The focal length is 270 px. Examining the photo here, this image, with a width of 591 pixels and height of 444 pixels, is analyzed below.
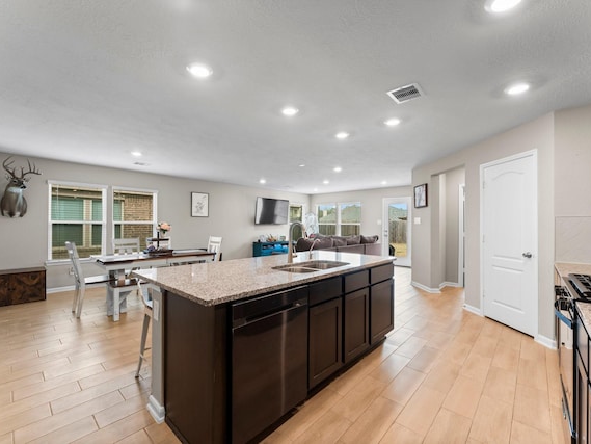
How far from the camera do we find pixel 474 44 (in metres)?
1.74

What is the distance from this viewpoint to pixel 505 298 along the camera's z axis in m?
3.43

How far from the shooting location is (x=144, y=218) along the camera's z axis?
6.03 meters

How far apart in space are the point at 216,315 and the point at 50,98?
2653 millimetres

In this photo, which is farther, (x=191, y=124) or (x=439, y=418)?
(x=191, y=124)

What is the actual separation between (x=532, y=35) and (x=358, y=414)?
2.59 meters

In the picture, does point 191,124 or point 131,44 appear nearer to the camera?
point 131,44

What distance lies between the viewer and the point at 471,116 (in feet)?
9.67

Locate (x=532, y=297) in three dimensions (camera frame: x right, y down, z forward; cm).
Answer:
(261, 84, 309)

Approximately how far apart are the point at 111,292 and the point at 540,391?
4502 mm

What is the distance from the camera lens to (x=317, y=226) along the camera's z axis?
1006cm

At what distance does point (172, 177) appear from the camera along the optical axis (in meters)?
6.41

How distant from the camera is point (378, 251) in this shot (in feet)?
25.2

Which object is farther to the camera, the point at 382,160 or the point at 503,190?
the point at 382,160

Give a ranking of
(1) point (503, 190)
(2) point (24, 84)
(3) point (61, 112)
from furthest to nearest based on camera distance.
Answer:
(1) point (503, 190) → (3) point (61, 112) → (2) point (24, 84)

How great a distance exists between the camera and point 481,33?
5.39ft

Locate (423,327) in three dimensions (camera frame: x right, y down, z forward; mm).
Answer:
(1562, 1287, 3400)

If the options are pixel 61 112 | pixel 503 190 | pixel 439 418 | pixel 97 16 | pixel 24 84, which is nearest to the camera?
pixel 97 16

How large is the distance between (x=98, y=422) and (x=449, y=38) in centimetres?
323

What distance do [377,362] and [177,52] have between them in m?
2.96

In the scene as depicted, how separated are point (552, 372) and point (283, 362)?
2.40 meters

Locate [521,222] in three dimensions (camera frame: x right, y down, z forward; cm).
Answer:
(261, 0, 323)

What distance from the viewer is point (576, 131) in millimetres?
2749
